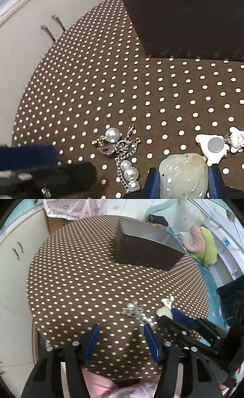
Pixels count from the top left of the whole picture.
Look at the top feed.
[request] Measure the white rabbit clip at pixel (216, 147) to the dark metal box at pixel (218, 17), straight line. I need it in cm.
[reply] Approximately 9.5 centimetres
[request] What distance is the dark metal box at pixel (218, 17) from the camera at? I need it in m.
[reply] Approximately 0.144 metres
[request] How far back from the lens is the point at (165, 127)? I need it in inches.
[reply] Approximately 6.0 inches
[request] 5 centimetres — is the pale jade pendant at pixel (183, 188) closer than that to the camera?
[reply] No
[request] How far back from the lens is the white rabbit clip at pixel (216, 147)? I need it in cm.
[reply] Approximately 11.9 centimetres
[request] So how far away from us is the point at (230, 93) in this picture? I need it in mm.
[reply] Approximately 147 millimetres
